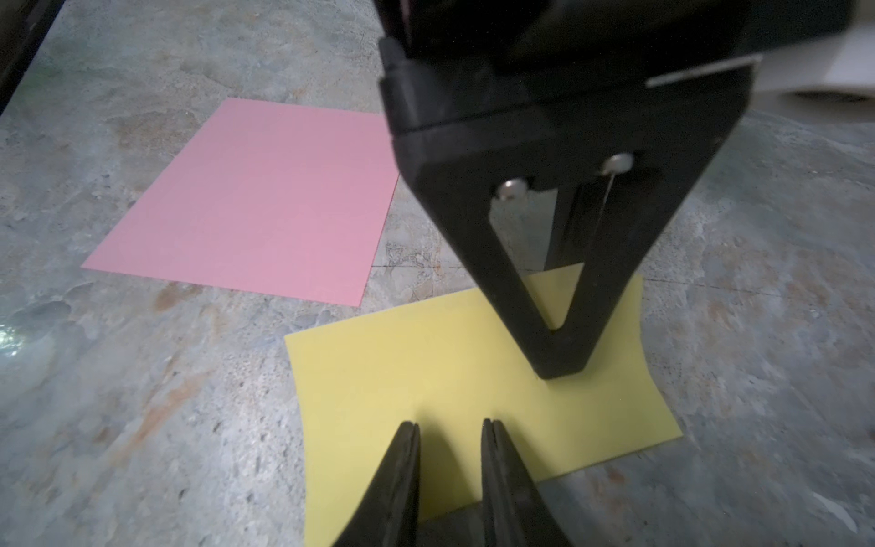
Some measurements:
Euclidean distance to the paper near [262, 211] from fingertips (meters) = 0.130
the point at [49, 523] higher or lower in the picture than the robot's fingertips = lower
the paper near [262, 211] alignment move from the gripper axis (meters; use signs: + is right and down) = [-0.090, -0.045]
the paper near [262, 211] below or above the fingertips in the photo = above
